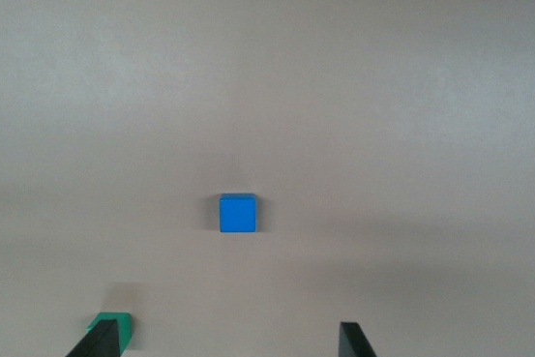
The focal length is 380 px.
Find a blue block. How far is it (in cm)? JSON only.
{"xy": [237, 207], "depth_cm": 53.2}
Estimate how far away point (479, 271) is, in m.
0.61
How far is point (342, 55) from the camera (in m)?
0.54
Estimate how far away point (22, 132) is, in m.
0.55
